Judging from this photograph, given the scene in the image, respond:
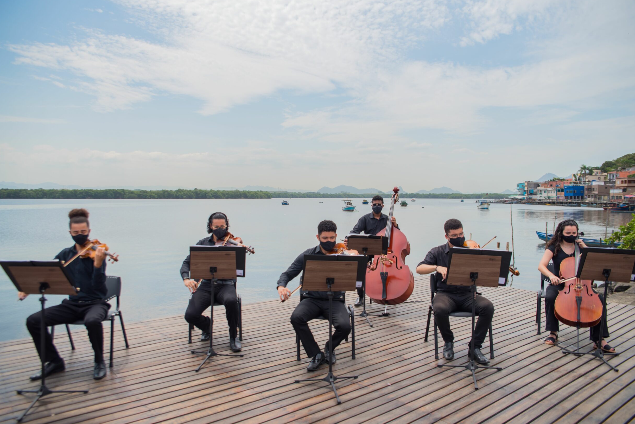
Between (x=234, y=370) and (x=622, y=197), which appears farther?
(x=622, y=197)

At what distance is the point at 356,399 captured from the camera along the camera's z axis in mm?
3101

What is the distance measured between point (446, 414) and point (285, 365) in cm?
157

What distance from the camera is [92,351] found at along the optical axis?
4.19 m

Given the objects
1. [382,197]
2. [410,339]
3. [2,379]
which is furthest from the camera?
[382,197]

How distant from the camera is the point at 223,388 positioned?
3.29 metres

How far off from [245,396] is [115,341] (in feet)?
7.05

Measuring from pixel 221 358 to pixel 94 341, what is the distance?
3.88 feet

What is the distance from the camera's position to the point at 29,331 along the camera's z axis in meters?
3.35

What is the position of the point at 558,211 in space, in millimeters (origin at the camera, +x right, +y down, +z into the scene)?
(39232, -37, 61962)

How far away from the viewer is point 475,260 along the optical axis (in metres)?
3.36

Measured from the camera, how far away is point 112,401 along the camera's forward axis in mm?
3072

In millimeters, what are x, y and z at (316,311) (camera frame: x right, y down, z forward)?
(-5, 989, 3798)

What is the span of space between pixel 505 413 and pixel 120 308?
33.6 feet

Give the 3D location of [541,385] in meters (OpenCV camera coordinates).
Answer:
(1.96, 1.51, 3.31)

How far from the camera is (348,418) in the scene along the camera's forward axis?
9.26ft

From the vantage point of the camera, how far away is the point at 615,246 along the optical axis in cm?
1301

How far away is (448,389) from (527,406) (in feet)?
1.97

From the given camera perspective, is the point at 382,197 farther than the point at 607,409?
Yes

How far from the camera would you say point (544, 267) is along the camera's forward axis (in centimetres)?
426

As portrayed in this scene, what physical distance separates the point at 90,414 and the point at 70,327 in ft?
16.1

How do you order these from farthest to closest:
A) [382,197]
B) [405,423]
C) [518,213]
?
1. [518,213]
2. [382,197]
3. [405,423]
